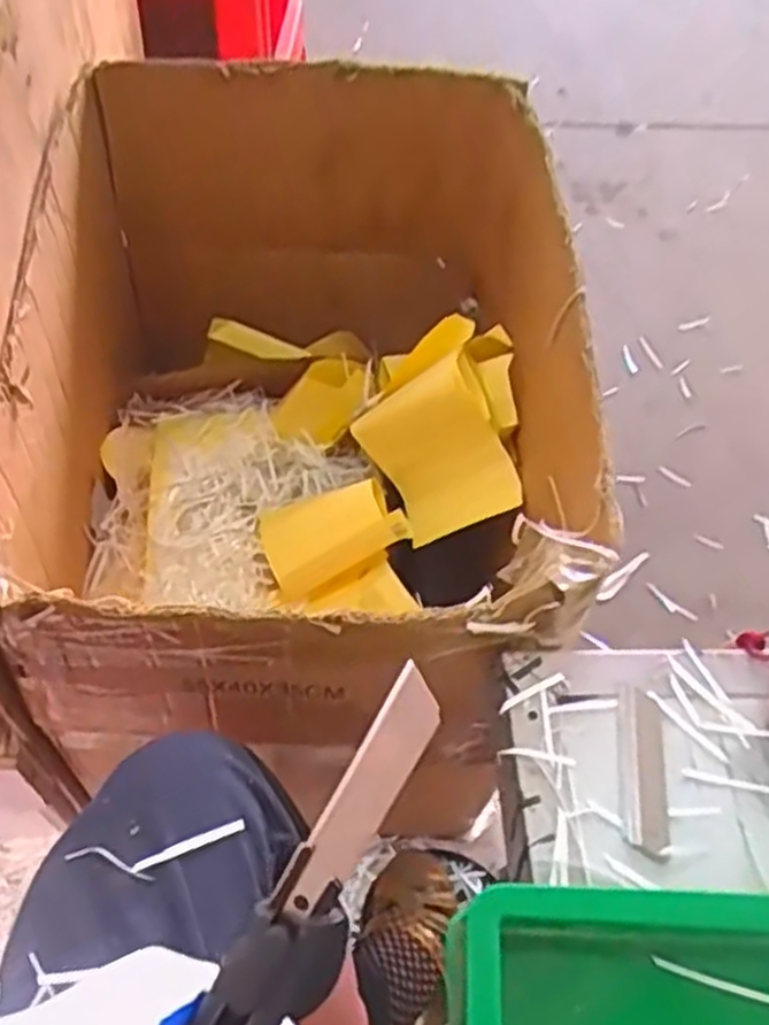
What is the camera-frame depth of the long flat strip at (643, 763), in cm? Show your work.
Edges: (638, 688), (647, 856)
Real span parallel to the image plane ≈ 10.0 cm
Span in pixels = √((647 - 638)² + (856 - 688)²) = 168 px
Focal length ≈ 890 px
Distance from the camera = focal length · real span / span in pixels = 890 · 10.0 / 168 = 53.0 cm
